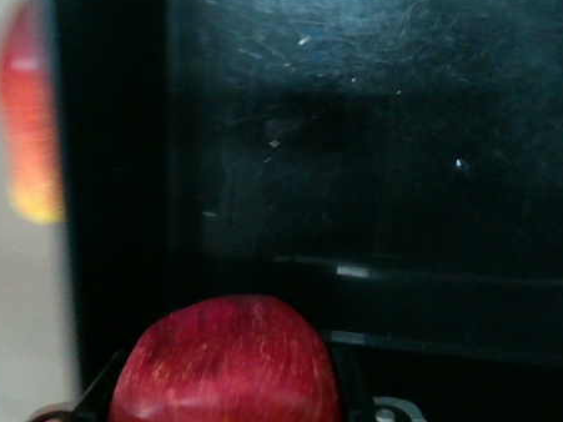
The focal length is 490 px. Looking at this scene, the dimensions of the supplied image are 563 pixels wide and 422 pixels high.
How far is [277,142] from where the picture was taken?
252 millimetres

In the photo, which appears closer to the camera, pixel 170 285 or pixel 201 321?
pixel 201 321

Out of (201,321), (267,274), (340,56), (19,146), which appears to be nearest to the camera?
(201,321)

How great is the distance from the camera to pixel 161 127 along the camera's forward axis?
0.806 ft

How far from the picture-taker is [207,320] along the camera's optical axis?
0.142 m

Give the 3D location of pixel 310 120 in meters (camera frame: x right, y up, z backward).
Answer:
(0.015, 0.046, -0.246)

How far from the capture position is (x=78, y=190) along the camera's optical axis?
172mm

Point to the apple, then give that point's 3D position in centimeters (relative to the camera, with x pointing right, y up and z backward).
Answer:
(225, 390), at (-1.4, -4.4, -11.9)

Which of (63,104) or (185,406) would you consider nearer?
(185,406)

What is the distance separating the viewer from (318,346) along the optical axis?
0.146 meters

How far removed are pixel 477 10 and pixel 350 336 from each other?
0.189 metres

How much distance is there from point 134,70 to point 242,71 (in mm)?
58

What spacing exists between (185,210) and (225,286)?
52mm

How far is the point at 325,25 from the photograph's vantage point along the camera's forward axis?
0.229m

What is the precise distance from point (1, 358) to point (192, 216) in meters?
0.175

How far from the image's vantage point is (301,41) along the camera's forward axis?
0.232m

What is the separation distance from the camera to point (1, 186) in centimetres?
27.3

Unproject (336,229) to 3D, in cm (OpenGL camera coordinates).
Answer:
(3.0, -1.0, -26.8)
